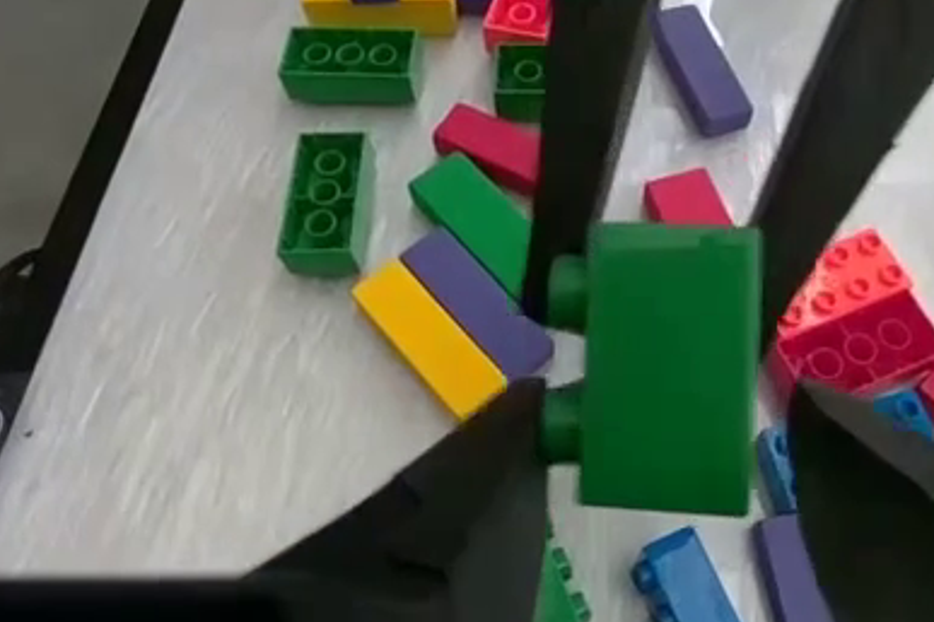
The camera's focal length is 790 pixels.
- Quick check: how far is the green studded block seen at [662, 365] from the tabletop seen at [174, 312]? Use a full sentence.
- The green studded block seen at [662, 365] and the tabletop sit about 315 millimetres from each other.
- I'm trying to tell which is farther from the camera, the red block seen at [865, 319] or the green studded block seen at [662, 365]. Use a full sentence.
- In terms of distance to the camera, between the red block seen at [865, 319] and the green studded block seen at [662, 365] the larger belongs to the red block.
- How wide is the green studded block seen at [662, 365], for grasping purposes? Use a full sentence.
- Side to side, the width of the green studded block seen at [662, 365] is about 20 millimetres.
